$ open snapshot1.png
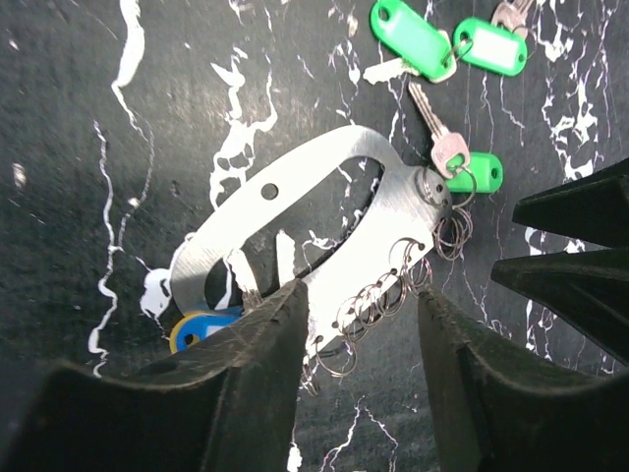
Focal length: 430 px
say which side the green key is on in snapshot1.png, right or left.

right

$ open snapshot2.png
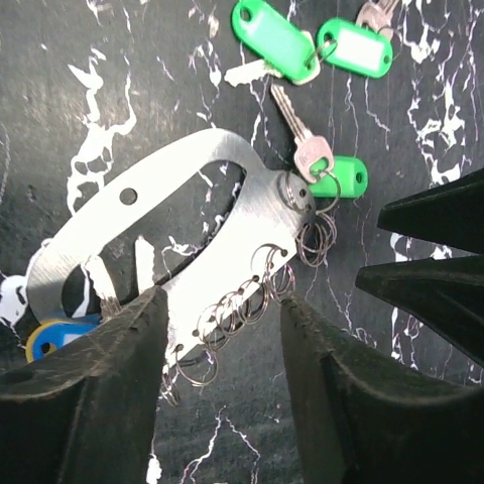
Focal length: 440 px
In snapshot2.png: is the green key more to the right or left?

right

